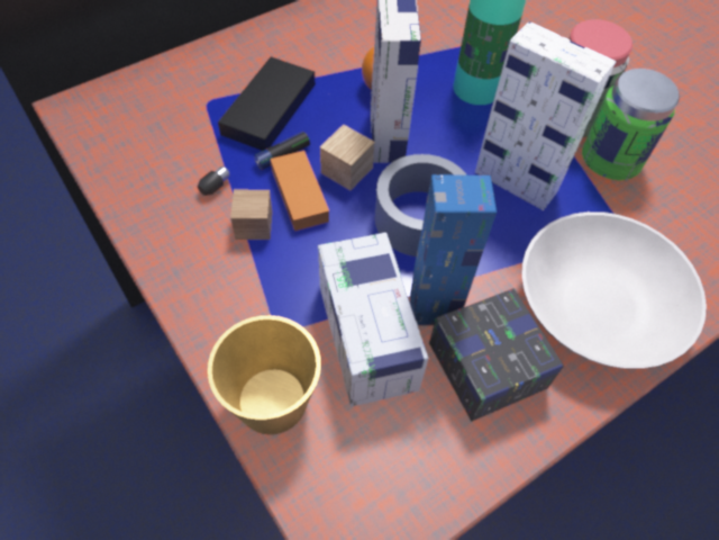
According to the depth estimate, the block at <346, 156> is 0.691 m from the camera.
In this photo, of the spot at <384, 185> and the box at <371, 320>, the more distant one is the spot at <384, 185>.
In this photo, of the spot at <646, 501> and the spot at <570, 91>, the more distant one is the spot at <646, 501>.
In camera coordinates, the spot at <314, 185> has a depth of 0.698 m.
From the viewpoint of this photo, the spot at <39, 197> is 1.499 m away.
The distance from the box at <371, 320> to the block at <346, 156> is 0.215 m.
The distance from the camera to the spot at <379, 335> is 0.545 m.
